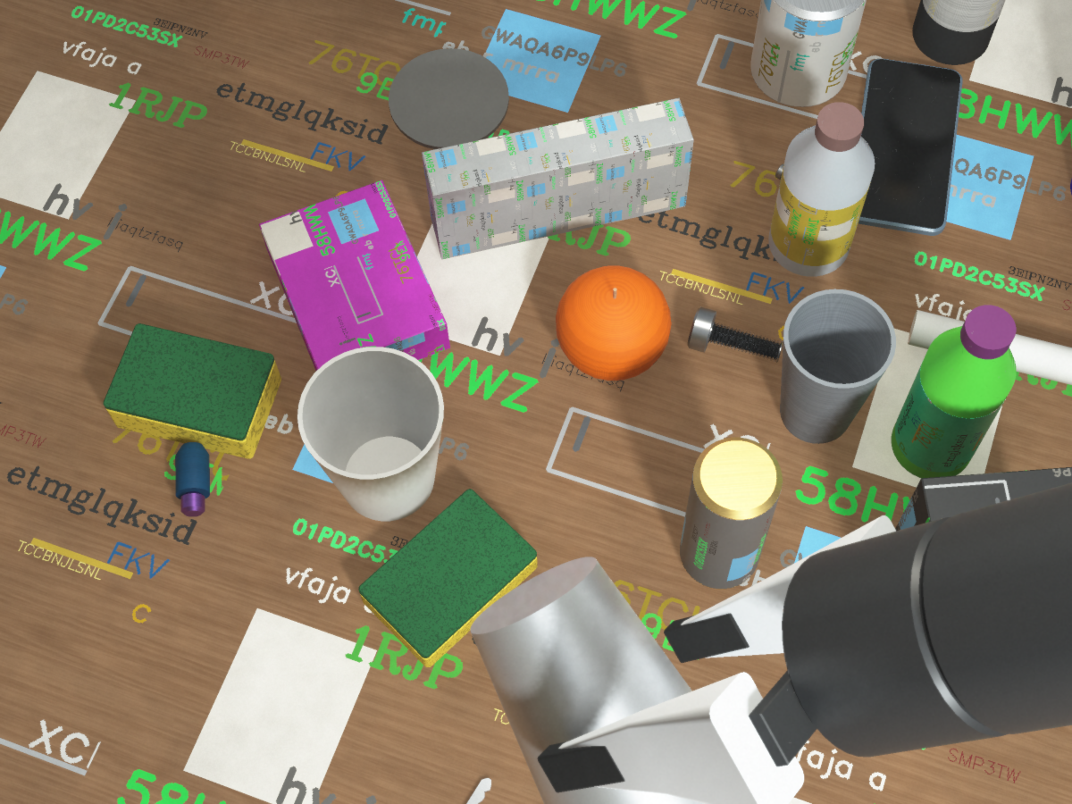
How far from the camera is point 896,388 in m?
1.120

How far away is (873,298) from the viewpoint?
1151 millimetres

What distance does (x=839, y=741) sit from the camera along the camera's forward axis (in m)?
0.554

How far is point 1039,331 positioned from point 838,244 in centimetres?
15.8

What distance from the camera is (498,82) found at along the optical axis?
1.234 meters

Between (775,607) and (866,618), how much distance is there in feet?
0.395

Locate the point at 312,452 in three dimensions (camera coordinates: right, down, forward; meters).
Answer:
(-0.138, 0.031, 0.991)

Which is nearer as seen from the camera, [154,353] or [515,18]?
[154,353]

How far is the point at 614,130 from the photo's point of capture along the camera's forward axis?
1.113 m

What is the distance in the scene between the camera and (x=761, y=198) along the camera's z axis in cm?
118.9

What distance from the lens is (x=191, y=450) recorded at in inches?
42.68

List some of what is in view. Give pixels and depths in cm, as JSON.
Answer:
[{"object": "cup", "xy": [573, 667], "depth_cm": 63.4}, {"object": "bottle", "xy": [822, 193], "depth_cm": 106.5}]

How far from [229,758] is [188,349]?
279mm

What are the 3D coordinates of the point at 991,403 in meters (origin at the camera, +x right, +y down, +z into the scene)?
(0.279, 0.001, 0.984)

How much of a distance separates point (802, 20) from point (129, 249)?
1.687 ft

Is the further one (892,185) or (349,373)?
(892,185)

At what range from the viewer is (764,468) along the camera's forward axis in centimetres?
95.1

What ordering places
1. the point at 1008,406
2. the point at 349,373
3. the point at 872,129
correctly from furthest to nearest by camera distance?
the point at 872,129, the point at 1008,406, the point at 349,373
